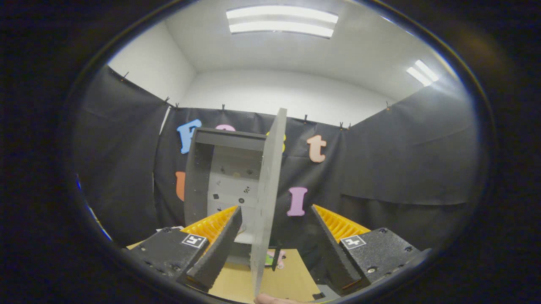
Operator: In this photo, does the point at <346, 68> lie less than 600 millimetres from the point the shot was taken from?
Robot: no
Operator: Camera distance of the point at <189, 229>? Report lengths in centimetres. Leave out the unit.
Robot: 7
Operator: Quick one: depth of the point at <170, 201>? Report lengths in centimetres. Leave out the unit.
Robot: 90
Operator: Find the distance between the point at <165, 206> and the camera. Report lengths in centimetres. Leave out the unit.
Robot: 88
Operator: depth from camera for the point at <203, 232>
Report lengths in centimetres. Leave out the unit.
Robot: 8
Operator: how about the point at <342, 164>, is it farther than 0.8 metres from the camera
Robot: yes
